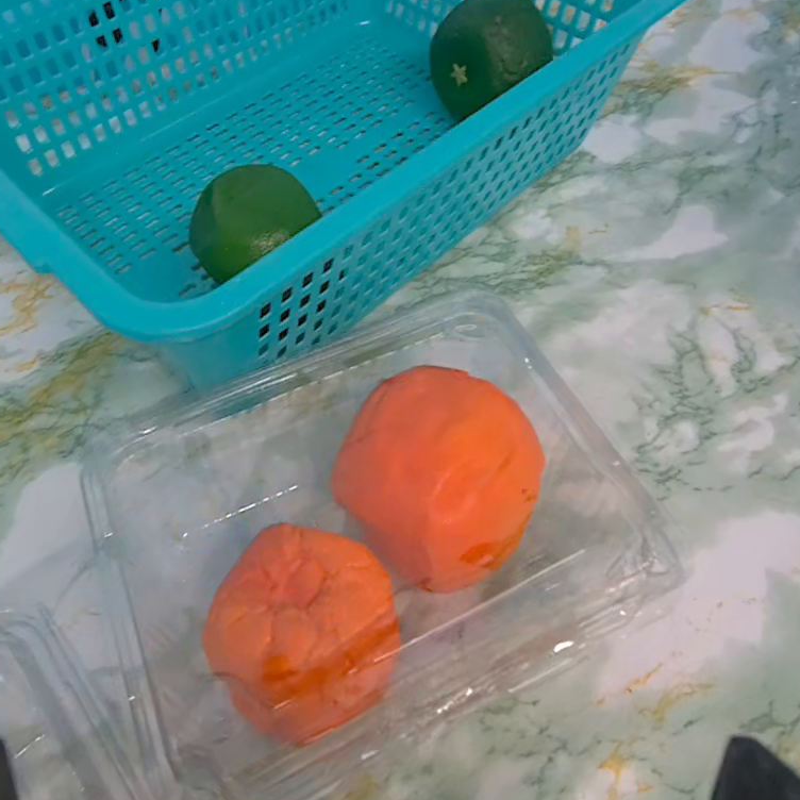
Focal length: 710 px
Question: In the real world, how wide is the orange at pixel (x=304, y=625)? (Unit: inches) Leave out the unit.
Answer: 2.5

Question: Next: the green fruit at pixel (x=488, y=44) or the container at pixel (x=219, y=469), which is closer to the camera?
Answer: container

